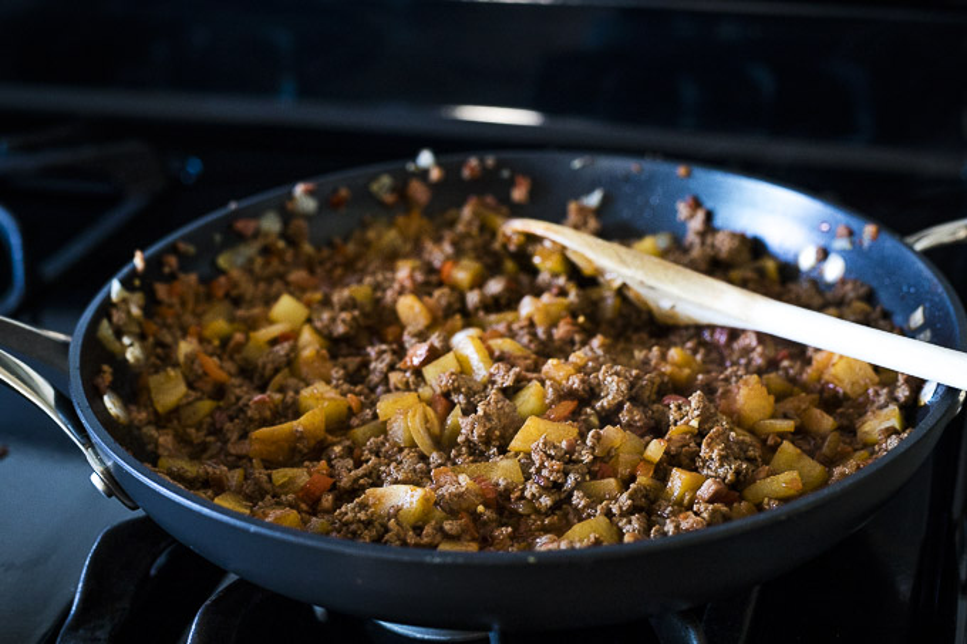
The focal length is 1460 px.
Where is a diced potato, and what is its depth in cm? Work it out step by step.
Location: (286, 437)
Endpoints: (249, 452), (324, 421)
Size in the image = sqrt((324 - 249)^2 + (452 - 421)^2) = 81 px
Physical size ≈ 2.5 cm
Depth = focal length * physical size / size in the image = 1460 * 2.5 / 81 = 45.1 cm
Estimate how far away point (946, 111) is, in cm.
60.4
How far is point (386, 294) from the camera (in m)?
0.519
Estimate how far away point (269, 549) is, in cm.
36.6
